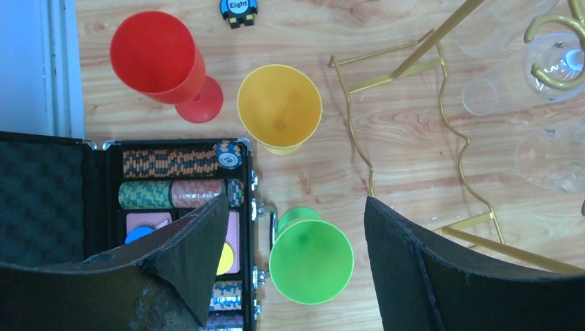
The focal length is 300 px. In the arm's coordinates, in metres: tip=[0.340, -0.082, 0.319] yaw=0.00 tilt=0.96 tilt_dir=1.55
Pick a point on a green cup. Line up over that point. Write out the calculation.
Green cup: pixel (311, 253)
Going straight down, the gripper lands at: (289, 194)
Offset right in the image ≈ 0.024 m
Offset up in the image ≈ -0.065 m
Image right, in the arm's axes = (cos(yaw), sin(yaw)) = (cos(0.00), sin(0.00)) = (1.000, 0.000)
Image up, in the arm's axes = (-sin(yaw), cos(yaw)) = (0.000, 1.000)
Move = offset right × image right + offset up × image up = 0.024 × (1.000, 0.000) + (-0.065) × (0.000, 1.000) = (0.024, -0.065) m
New position = tip + move = (0.340, -0.082) + (0.024, -0.065) = (0.364, -0.147) m
Distance to move = √(0.024² + (-0.065)²) = 0.069 m
Already lined up (within 0.02 m)? 0.069 ≥ 0.02, so no
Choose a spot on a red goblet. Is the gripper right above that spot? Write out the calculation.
Red goblet: pixel (155, 55)
Going straight down, the gripper lands at: (289, 194)
Offset right in the image ≈ -0.154 m
Offset up in the image ≈ 0.157 m
Image right, in the arm's axes = (cos(yaw), sin(yaw)) = (cos(0.00), sin(0.00)) = (1.000, 0.000)
Image up, in the arm's axes = (-sin(yaw), cos(yaw)) = (0.000, 1.000)
Move = offset right × image right + offset up × image up = -0.154 × (1.000, 0.000) + 0.157 × (0.000, 1.000) = (-0.154, 0.157) m
New position = tip + move = (0.340, -0.082) + (-0.154, 0.157) = (0.186, 0.075) m
Distance to move = √((-0.154)² + 0.157²) = 0.220 m
Lined up (within 0.02 m)? 0.220 ≥ 0.02, so no
